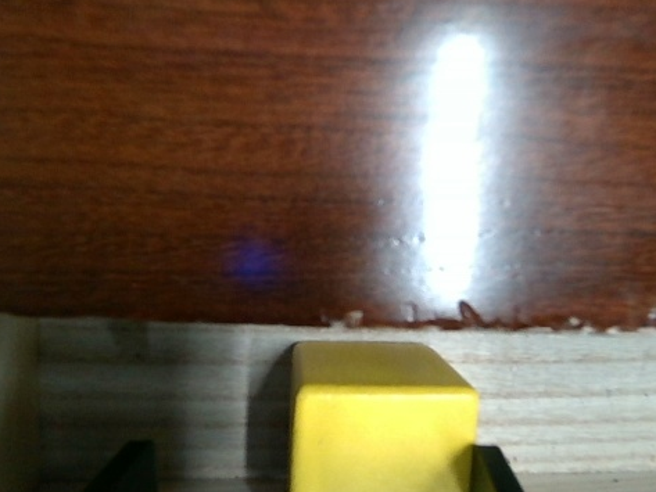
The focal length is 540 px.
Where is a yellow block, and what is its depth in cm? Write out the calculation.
Location: (383, 412)
Edge pixels: (292, 451), (471, 455)
Size in the image = sqrt((471 - 292)^2 + (455 - 451)^2) = 179 px
Actual size ≈ 4.8 cm
Depth = focal length * actual size / size in the image = 540 * 4.8 / 179 = 14.5 cm
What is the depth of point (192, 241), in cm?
9.3
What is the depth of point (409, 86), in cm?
9.6
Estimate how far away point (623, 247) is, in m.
0.104
